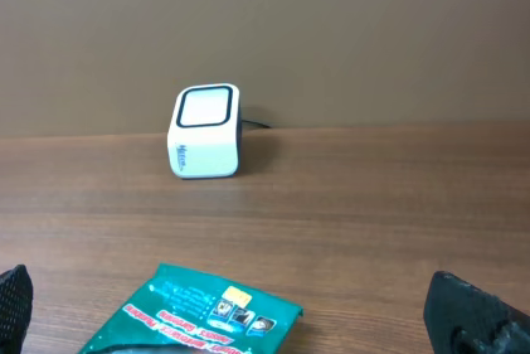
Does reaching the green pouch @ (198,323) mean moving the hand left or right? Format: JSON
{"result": "left"}
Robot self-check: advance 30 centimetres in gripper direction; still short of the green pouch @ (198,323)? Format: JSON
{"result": false}
